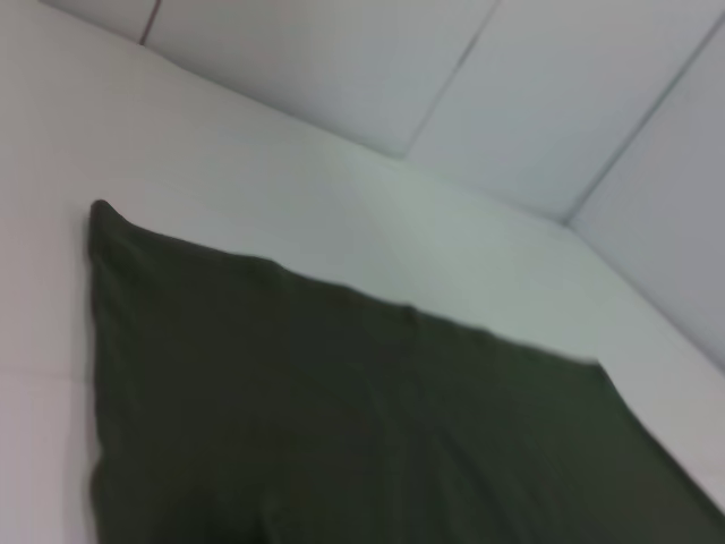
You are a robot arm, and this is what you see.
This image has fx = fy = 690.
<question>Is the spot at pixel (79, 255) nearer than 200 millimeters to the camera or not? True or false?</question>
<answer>false</answer>
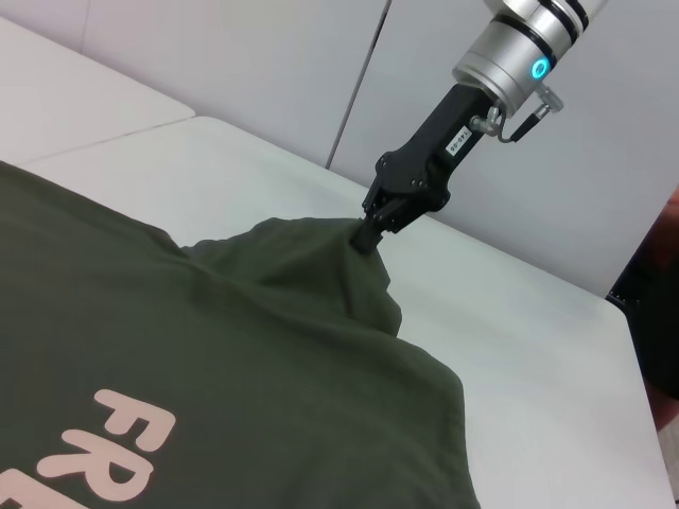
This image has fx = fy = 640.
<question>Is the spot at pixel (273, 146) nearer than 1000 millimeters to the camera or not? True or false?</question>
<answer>true</answer>
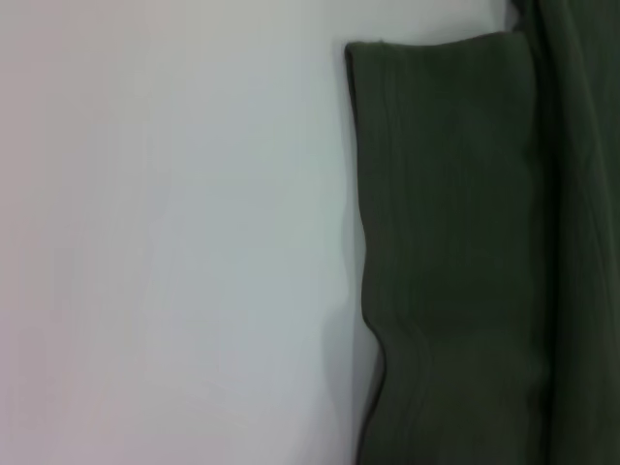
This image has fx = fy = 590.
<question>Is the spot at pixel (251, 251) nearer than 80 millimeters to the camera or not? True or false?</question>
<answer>false</answer>
